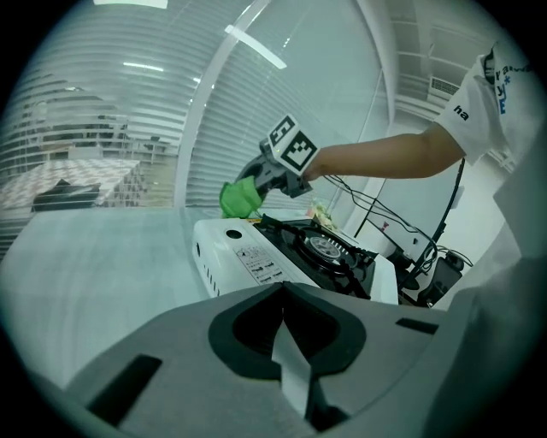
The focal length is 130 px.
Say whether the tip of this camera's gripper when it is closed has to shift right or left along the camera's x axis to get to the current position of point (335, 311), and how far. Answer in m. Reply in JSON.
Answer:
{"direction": "right", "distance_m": 0.022}

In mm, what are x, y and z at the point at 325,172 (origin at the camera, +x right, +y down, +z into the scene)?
(96, -93, 244)

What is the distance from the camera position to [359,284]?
13.4 cm

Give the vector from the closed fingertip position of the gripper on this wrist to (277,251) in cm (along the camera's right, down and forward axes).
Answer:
(-0.9, -0.6, 6.9)

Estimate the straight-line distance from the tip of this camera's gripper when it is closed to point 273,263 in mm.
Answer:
43

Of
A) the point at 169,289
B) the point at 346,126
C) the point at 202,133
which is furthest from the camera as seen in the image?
the point at 346,126

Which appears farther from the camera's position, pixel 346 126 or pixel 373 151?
pixel 346 126

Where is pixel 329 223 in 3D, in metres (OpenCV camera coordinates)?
(0.224, 0.022, 0.536)

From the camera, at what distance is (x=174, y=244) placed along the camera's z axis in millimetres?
214

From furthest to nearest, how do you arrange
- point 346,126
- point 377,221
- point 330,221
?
point 377,221
point 346,126
point 330,221

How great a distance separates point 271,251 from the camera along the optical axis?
0.566 ft

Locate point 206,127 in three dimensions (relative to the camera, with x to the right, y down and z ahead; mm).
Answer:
(-203, -259, 296)

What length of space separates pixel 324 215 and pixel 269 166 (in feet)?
1.29

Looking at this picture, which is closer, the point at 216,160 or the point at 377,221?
the point at 216,160

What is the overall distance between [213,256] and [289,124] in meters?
0.22

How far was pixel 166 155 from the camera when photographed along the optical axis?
0.26 m

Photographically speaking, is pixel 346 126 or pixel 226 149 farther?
pixel 346 126

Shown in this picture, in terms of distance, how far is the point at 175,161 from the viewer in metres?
0.28

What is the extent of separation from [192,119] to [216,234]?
12.23 inches

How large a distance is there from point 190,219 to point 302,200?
630 millimetres

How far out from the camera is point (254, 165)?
0.27m

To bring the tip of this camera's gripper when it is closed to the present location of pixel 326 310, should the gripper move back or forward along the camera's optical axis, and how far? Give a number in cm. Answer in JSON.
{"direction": "back", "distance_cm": 5.1}

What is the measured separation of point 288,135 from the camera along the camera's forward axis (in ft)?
0.58

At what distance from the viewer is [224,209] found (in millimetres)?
241

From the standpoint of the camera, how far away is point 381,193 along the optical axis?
142.2cm

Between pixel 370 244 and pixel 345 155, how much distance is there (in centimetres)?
194.9

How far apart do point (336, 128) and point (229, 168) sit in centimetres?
67.2
